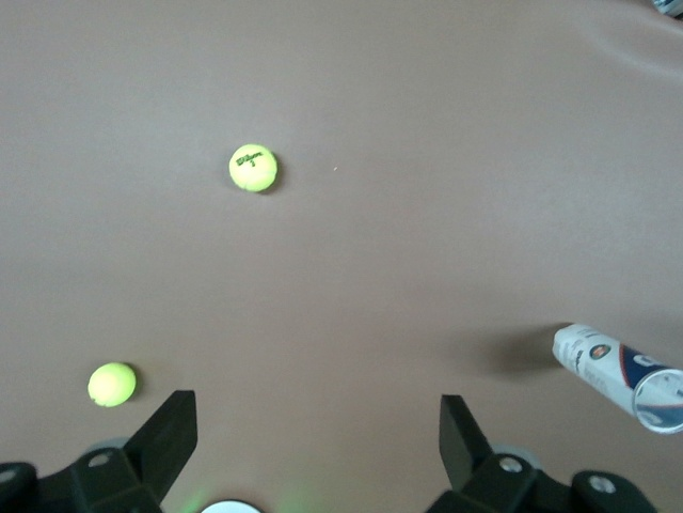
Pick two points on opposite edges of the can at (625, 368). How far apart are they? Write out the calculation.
Physical span ≈ 7.2 cm
Endpoints: (610, 400), (634, 350)
Apparent span = √((634 - 610)² + (400 - 350)²) = 55 px
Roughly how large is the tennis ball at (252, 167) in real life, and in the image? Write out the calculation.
Physical span ≈ 6.8 cm
Endpoints: (242, 188), (263, 146)
Apparent span = √((263 - 242)² + (188 - 146)²) = 47 px
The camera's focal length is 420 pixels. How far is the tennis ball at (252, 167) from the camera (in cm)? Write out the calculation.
Depth = focal length · physical span / apparent span = 420 · 6.8 / 47 = 60.8 cm
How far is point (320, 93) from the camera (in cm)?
63.7
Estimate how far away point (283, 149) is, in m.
0.65
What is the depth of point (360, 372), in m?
0.69
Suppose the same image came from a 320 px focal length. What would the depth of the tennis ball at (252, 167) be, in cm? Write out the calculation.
Depth = focal length · physical span / apparent span = 320 · 6.8 / 47 = 46.3 cm
